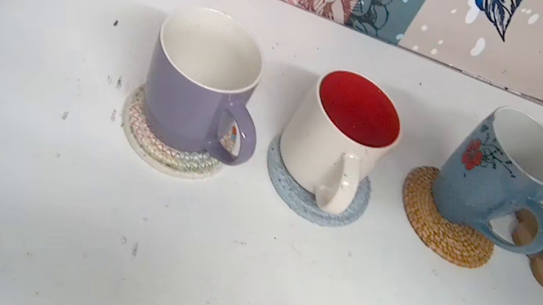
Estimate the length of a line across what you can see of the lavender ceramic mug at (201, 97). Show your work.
Physical size ≈ 11.3 cm
Edges: (197, 151), (209, 9)
Apparent size = √((209 − 197)² + (151 − 9)²) = 143 px
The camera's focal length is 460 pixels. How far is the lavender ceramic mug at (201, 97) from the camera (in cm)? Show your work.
Depth = focal length × physical size / apparent size = 460 × 11.3 / 143 = 36.3 cm
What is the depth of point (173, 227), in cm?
36.7
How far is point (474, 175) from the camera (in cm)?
42.6
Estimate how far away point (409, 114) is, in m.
0.565
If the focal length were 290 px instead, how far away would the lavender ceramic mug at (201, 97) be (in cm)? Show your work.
Depth = focal length × physical size / apparent size = 290 × 11.3 / 143 = 22.9 cm
